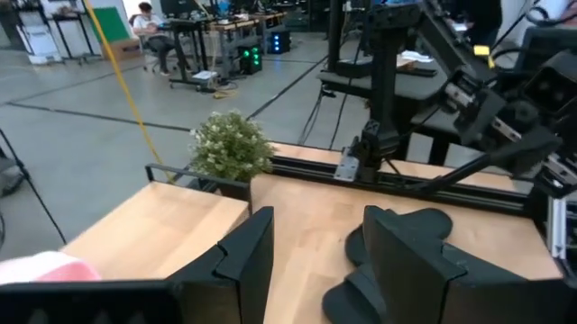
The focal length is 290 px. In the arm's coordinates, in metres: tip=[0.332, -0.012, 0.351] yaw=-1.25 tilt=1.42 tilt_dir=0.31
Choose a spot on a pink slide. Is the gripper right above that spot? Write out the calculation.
Pink slide: pixel (50, 265)
Going straight down, the gripper lands: below the image
Error right in the image ≈ -0.249 m
Error up in the image ≈ 0.120 m
Image right, in the arm's axes = (cos(yaw), sin(yaw)) = (cos(-1.25), sin(-1.25)) = (0.315, -0.949)
Image up, in the arm's axes = (-sin(yaw), cos(yaw)) = (0.949, 0.315)
Move = error right * image right + error up * image up = -0.249 * (0.315, -0.949) + 0.120 * (0.949, 0.315) = (0.035, 0.274) m
Target = tip + move = (0.332, -0.012) + (0.035, 0.274) = (0.367, 0.262) m
Length of the move = sqrt(0.035^2 + 0.274^2) = 0.276 m
Lined up (within 0.02 m)? 0.276 >= 0.02, so no
